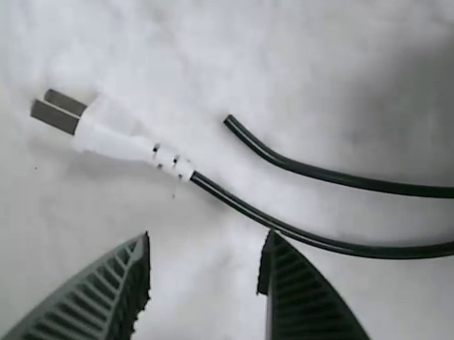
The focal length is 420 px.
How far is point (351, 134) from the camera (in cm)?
13.2
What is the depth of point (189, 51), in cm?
13.6
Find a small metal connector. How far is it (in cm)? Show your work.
Position in the image: (60, 111)
Opposite edges: (36, 100), (78, 120)
Apparent size = sqrt((78 - 36)^2 + (120 - 100)^2) = 47 px
Actual size ≈ 1.5 cm
Distance = focal length * actual size / apparent size = 420 * 1.5 / 47 = 13.4 cm
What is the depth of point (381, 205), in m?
0.134
